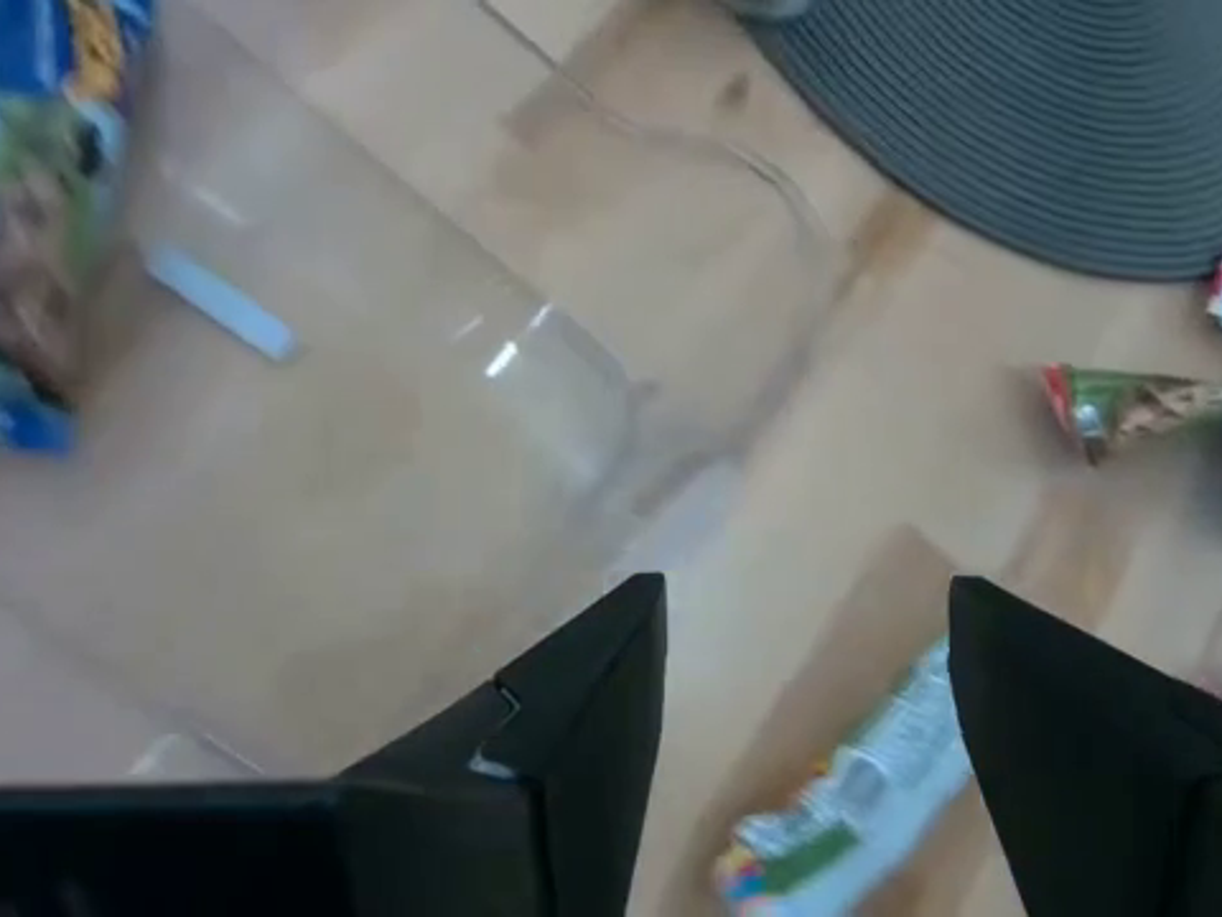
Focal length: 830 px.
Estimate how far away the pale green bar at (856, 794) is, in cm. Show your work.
Real span ≈ 3.2 cm
Endpoints: (828, 764), (910, 852)
Span in the image = √((910 − 828)² + (852 − 764)²) = 120 px
Depth = focal length × real span / span in the image = 830 × 3.2 / 120 = 22.1 cm
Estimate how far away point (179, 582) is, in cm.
20.5
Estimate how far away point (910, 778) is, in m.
0.232
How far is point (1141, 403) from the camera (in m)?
0.289
